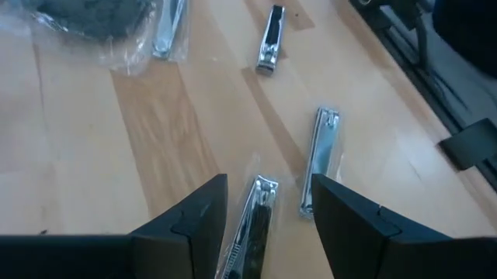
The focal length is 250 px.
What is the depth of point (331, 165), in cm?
17.0
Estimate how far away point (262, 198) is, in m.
0.15
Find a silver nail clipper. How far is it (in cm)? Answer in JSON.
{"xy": [245, 256], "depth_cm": 13.9}
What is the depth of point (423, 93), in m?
0.22
